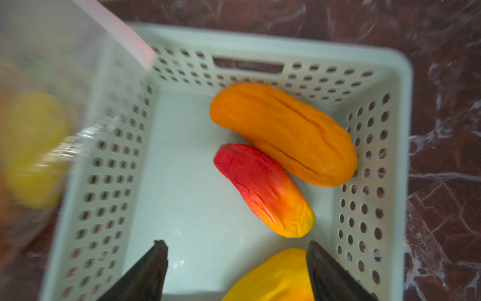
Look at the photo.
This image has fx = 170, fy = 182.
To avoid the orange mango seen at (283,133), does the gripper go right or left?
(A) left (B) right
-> A
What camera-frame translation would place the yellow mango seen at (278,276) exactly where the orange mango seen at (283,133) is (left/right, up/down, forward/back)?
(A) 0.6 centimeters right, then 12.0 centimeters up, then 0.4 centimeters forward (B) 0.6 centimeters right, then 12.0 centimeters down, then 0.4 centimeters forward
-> A
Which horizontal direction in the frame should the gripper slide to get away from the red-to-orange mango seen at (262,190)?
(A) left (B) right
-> A
